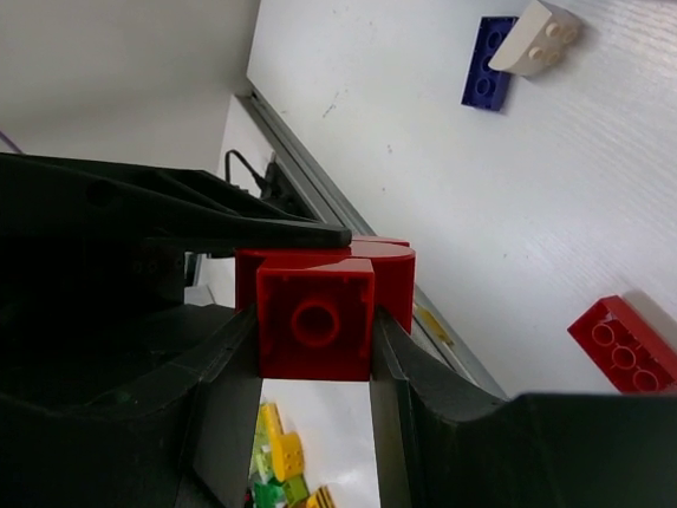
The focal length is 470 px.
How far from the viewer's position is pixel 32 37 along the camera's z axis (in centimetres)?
59.8

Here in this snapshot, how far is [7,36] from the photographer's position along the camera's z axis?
1.916 feet

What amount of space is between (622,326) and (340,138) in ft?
1.167

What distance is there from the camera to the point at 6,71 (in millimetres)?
606

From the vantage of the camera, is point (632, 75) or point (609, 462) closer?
point (609, 462)

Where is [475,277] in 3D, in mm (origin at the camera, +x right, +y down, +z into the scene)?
(111, 19, 377)

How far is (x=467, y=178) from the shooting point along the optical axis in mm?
376

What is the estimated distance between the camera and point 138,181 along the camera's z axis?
171 millimetres

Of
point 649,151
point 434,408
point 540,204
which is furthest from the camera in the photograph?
point 540,204

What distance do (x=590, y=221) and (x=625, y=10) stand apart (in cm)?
12.4

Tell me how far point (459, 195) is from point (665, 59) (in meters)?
0.166

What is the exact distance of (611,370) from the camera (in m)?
0.269

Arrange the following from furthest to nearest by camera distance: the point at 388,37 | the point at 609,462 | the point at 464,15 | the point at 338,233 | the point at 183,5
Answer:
1. the point at 183,5
2. the point at 388,37
3. the point at 464,15
4. the point at 338,233
5. the point at 609,462

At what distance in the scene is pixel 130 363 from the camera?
0.468 ft

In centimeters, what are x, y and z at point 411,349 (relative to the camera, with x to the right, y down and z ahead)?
(1.6, 2.1, 10.0)

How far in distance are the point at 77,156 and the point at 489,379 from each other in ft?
2.263

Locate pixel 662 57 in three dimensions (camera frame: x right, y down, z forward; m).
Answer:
(0.178, -0.109, 0.253)

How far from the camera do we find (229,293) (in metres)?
0.879

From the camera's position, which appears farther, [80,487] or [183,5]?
[183,5]

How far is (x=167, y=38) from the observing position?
67.5cm

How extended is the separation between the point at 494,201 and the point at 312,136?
29.6 centimetres

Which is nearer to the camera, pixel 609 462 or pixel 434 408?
pixel 609 462

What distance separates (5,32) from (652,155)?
2.357ft
